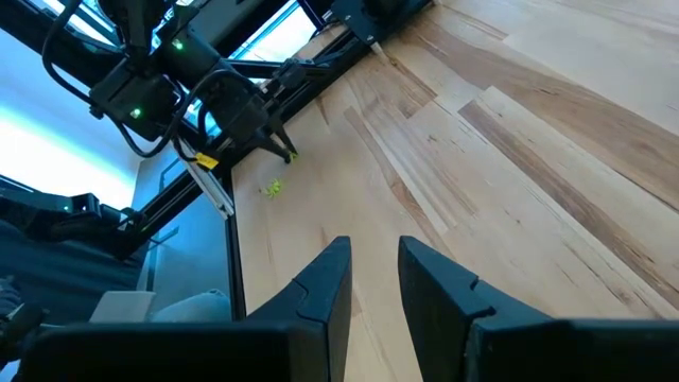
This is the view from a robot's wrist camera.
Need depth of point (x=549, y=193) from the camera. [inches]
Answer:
10.6in
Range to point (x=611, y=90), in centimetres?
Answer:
28.3cm
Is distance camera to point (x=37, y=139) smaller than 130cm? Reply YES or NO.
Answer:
NO
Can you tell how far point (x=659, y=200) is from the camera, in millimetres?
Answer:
226mm
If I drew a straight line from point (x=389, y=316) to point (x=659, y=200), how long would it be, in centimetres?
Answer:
20.9cm
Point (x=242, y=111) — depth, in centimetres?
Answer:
39.3cm
